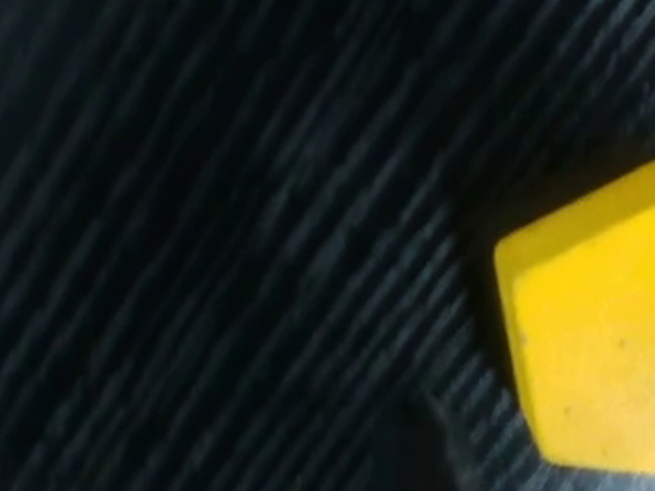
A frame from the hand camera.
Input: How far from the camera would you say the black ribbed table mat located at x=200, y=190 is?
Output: Roughly 140 mm
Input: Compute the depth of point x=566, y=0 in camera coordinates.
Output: Roughly 134 mm
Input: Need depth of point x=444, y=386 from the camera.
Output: Roughly 148 mm
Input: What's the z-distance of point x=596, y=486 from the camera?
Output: Roughly 153 mm
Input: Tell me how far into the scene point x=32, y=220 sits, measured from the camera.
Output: Roughly 140 mm
